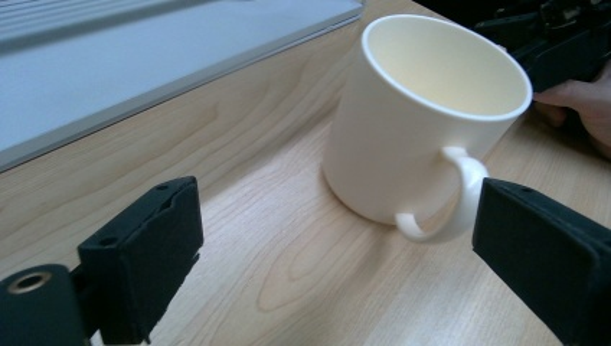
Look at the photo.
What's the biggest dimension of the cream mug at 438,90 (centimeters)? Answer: Roughly 11.4 cm at its longest.
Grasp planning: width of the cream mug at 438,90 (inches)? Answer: Best guess: 2.8 in.
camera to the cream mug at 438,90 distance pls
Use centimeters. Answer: The camera is 18.8 cm from the cream mug at 438,90.
